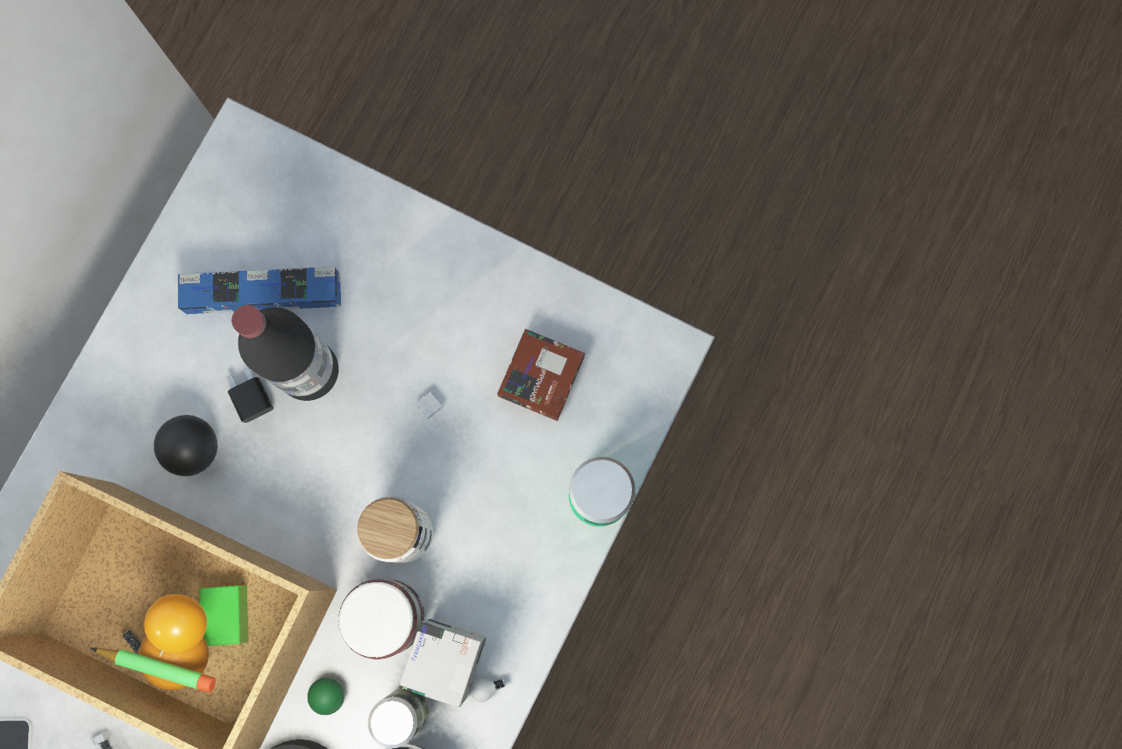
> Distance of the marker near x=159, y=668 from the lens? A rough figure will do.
The camera sees the marker near x=159, y=668 at a depth of 1.3 m.
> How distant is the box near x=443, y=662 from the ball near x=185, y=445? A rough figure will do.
As the crow flies, the ball near x=185, y=445 to the box near x=443, y=662 is 0.4 m.
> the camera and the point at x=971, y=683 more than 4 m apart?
No
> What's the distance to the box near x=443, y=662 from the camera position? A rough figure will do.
The range from the camera to the box near x=443, y=662 is 1.4 m.
